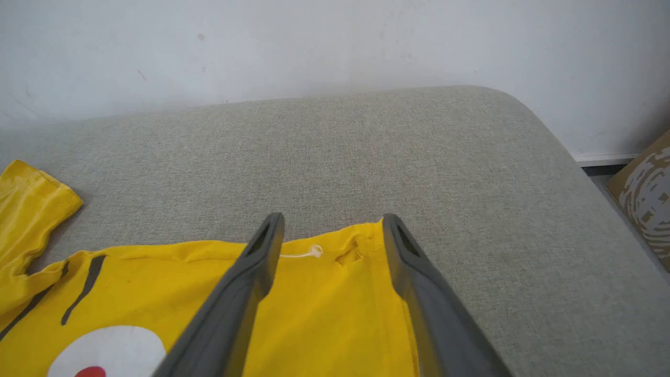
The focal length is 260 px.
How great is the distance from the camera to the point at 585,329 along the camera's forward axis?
0.530ft

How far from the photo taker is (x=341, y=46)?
0.39m

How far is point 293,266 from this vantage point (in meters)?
0.18

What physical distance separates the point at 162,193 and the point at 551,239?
0.33 meters

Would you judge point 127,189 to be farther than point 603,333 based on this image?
Yes

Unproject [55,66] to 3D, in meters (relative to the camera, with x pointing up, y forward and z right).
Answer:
(0.195, 0.393, -0.453)

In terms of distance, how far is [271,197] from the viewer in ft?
0.73

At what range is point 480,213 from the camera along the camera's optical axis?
0.695 ft

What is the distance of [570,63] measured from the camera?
16.66 inches

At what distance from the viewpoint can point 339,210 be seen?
0.698 ft

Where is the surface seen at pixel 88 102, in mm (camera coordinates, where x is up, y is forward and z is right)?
(151, 447, -443)

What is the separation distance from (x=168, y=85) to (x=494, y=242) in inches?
20.22

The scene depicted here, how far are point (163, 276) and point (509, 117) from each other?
380 millimetres

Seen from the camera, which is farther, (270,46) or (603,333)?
(270,46)

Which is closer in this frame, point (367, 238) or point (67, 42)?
point (367, 238)

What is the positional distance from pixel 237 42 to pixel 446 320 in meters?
0.44

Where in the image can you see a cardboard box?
(646,189)

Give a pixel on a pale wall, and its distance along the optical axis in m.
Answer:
(314, 41), 0.387 m

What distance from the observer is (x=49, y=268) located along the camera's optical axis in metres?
0.18
